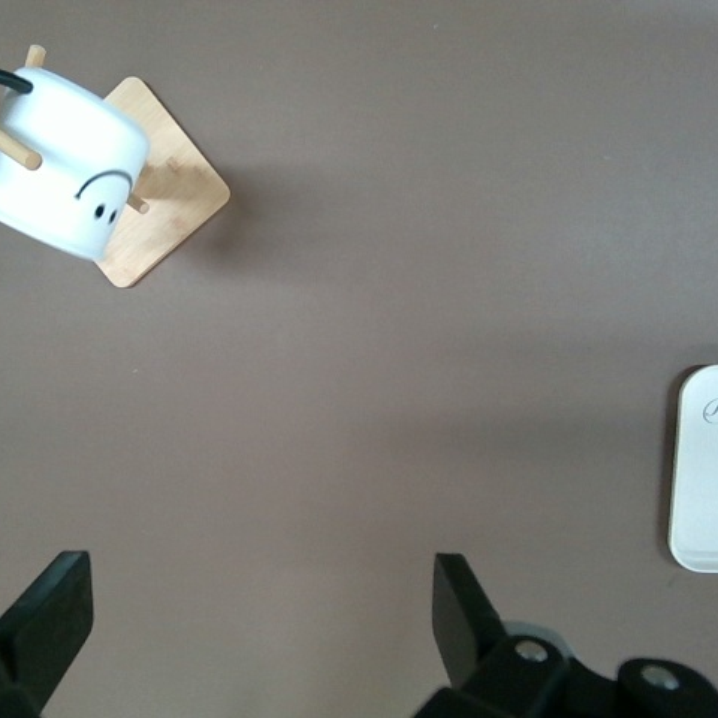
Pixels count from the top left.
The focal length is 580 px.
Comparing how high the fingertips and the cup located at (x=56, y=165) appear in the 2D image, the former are lower.
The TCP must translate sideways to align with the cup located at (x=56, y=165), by 11.8 cm to the left.
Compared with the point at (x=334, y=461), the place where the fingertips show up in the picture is lower.
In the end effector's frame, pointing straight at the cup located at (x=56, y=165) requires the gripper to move up.
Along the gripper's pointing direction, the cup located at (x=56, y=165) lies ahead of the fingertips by 15.3 cm.
